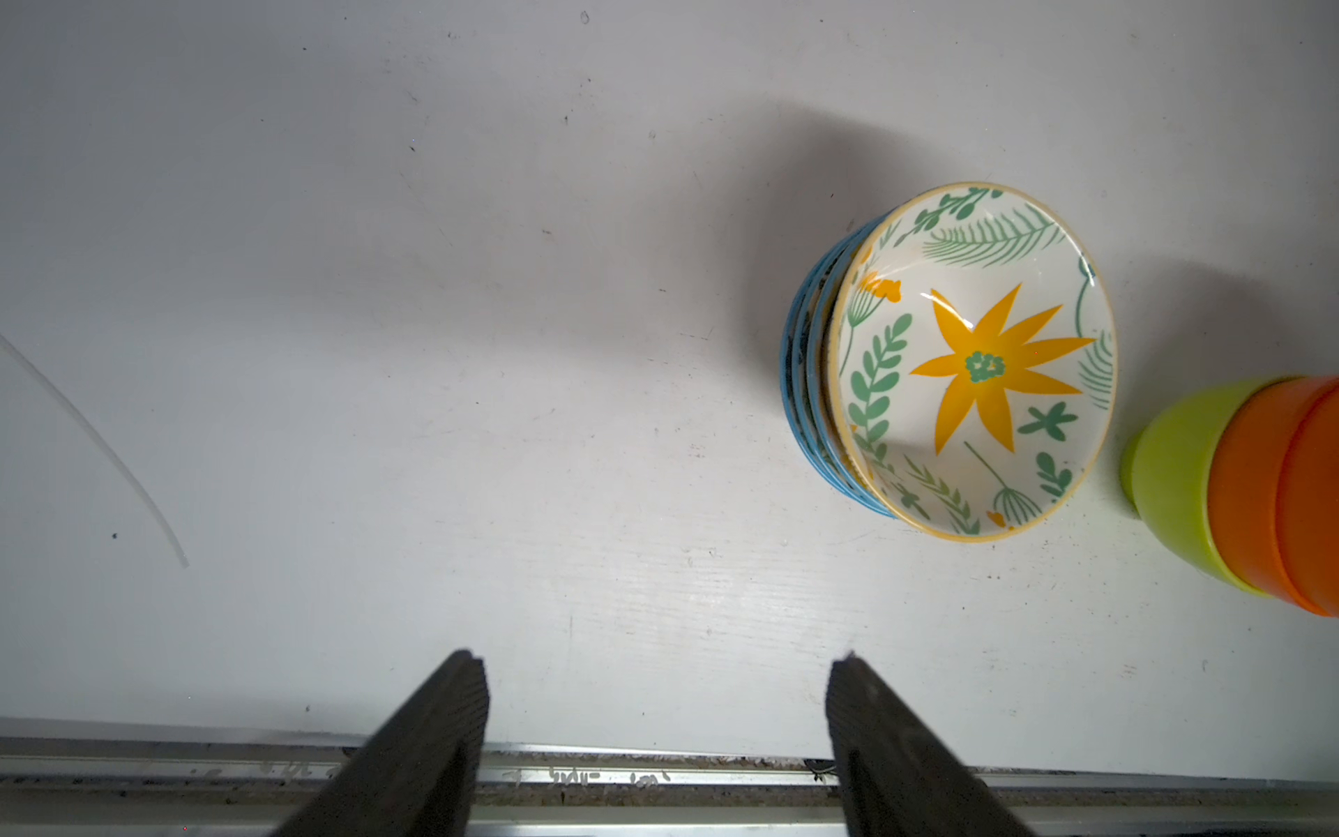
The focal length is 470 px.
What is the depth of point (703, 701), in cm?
25.7
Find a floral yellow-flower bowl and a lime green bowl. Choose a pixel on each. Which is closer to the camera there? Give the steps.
Floral yellow-flower bowl: pixel (969, 361), depth ≈ 21.6 cm
Lime green bowl: pixel (1169, 455), depth ≈ 25.9 cm
Depths: 21.6 < 25.9
Closer to the camera: floral yellow-flower bowl
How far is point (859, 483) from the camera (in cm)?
17.0
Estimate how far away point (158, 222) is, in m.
0.205
